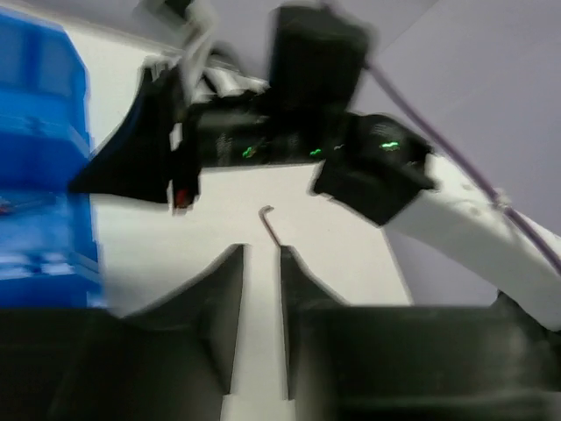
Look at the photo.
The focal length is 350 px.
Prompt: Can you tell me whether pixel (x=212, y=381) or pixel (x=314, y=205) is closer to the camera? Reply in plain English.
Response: The nearer to the camera, of pixel (x=212, y=381) and pixel (x=314, y=205), is pixel (x=212, y=381).

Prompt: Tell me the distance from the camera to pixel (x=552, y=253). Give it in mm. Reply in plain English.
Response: In this image, the depth of pixel (x=552, y=253) is roughly 263 mm.

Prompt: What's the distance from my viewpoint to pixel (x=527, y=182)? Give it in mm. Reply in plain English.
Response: Pixel (x=527, y=182) has a depth from the camera of 685 mm.

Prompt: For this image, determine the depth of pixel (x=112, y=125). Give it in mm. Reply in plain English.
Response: The photo places pixel (x=112, y=125) at a depth of 530 mm.

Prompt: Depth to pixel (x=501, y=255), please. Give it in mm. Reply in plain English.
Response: From the lens, pixel (x=501, y=255) is about 270 mm away.

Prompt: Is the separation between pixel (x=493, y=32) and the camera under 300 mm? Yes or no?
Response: no

